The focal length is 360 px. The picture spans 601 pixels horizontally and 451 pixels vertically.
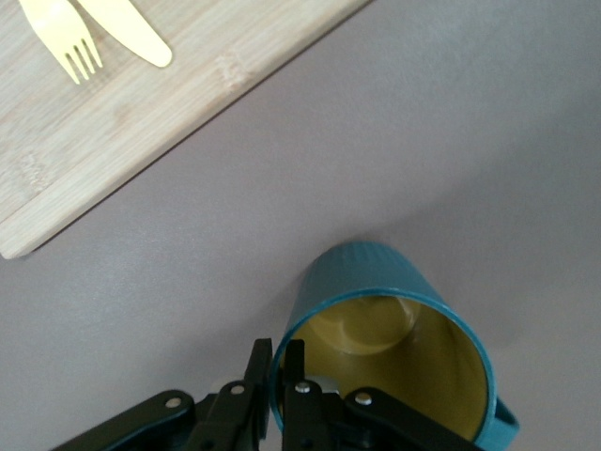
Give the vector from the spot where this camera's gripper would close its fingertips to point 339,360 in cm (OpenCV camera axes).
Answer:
(3.3, 2.1, 5.5)

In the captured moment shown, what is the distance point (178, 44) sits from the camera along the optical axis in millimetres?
196

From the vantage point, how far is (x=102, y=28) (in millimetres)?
197

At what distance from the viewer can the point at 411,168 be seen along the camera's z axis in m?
0.212

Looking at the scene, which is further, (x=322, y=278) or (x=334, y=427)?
(x=322, y=278)

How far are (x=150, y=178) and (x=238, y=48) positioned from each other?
9.6 cm

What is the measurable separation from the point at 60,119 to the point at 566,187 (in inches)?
11.59

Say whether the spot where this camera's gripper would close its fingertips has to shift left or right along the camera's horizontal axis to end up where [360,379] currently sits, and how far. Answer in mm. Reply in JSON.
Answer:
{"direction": "right", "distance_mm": 43}

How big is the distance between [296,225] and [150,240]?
0.313 ft

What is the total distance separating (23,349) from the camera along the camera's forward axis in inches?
10.16

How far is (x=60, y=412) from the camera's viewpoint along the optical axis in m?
0.264

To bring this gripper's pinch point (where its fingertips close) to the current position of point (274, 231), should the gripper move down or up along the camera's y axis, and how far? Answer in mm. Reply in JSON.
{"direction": "up", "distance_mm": 57}

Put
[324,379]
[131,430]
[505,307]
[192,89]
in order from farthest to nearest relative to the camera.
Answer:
1. [505,307]
2. [192,89]
3. [324,379]
4. [131,430]

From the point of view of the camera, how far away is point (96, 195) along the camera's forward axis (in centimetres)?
22.0

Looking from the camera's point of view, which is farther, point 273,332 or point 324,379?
point 273,332

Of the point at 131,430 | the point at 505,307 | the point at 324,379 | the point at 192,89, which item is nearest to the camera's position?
the point at 131,430

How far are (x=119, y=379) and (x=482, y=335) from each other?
24.6 centimetres

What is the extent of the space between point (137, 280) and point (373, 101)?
18.7cm

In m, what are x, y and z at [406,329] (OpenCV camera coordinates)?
(0.064, 0.063, 0.224)

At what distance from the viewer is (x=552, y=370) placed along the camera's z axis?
22.4 centimetres

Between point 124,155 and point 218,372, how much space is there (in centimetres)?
15.2

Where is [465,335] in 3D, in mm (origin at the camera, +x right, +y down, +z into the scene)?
(65, 44, 145)

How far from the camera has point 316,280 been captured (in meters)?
0.174

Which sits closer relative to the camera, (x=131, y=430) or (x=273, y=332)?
(x=131, y=430)

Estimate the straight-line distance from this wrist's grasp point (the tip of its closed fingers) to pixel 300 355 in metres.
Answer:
0.024

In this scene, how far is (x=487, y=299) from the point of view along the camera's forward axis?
0.722 ft

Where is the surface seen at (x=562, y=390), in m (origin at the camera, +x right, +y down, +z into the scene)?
(0.162, 0.102, 0.225)
